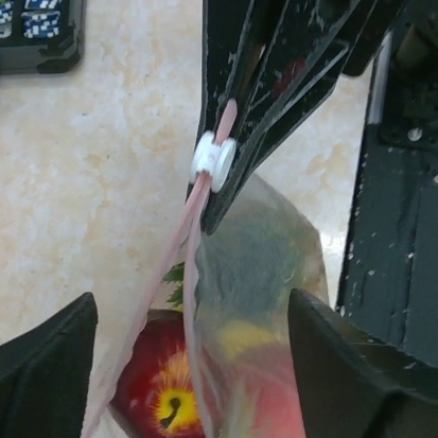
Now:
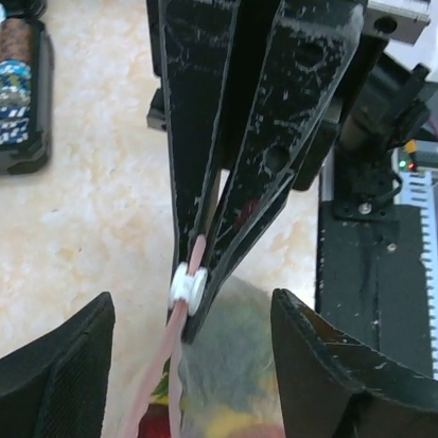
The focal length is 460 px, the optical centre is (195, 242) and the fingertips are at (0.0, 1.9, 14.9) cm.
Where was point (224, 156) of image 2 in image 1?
[268, 6]
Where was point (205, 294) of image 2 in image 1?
[231, 173]
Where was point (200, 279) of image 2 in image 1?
[227, 150]
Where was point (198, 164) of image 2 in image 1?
[237, 12]
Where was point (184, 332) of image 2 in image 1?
[204, 214]
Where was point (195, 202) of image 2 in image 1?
[229, 59]
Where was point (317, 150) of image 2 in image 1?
[380, 17]
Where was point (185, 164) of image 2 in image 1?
[220, 11]
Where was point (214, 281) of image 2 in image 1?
[243, 159]
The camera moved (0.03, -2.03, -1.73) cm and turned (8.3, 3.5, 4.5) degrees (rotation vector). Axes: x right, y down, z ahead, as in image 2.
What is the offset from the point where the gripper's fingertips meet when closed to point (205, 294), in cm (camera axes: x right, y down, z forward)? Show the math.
In image 1: (231, 173)
Lens distortion: small
With the camera's turn undone = (231, 173) rotated by (-8.3, -3.5, -4.5) degrees = (200, 239)
Disparity in y = 239 − 294 = -55 px
Pixels from centre = 239 − 242 = -3 px
Depth = (focal length × move down − pixels from centre × move ahead) ÷ disparity = (460 × (-2.03) − (-3) × (-1.73)) ÷ (-55) = (-933.8 − 5.19) ÷ (-55) = -938.99 ÷ (-55) = 17.1 cm
Right of the camera = (x − centre x) × depth ÷ focal length = (205 − 195) × 17.1 ÷ 460 = 0.4 cm
Down from the camera = (y − centre y) × depth ÷ focal length = (294 − 242) × 17.1 ÷ 460 = 1.9 cm
From the fingertips = (right, down, depth) − fingertips = (0.4, 1.9, 17.1) − (0.0, 1.9, 14.9) = (0.4, 0.0, 2.2) cm
Between the fingers? maybe
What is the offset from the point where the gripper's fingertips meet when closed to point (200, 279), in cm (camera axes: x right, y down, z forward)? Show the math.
In image 1: (227, 150)
Lens distortion: small
With the camera's turn undone = (227, 150) rotated by (-8.3, -3.5, -4.5) degrees = (194, 217)
Disparity in y = 217 − 279 = -62 px
Pixels from centre = 217 − 242 = -25 px
Depth = (focal length × move down − pixels from centre × move ahead) ÷ disparity = (460 × (-2.03) − (-25) × (-1.73)) ÷ (-62) = (-933.8 − 43.25) ÷ (-62) = -977.05 ÷ (-62) = 15.8 cm
Right of the camera = (x − centre x) × depth ÷ focal length = (200 − 195) × 15.8 ÷ 460 = 0.2 cm
Down from the camera = (y − centre y) × depth ÷ focal length = (279 − 242) × 15.8 ÷ 460 = 1.3 cm
From the fingertips = (right, down, depth) − fingertips = (0.2, 1.3, 15.8) − (0.0, 1.9, 14.9) = (0.2, -0.6, 0.9) cm
Between the fingers? maybe
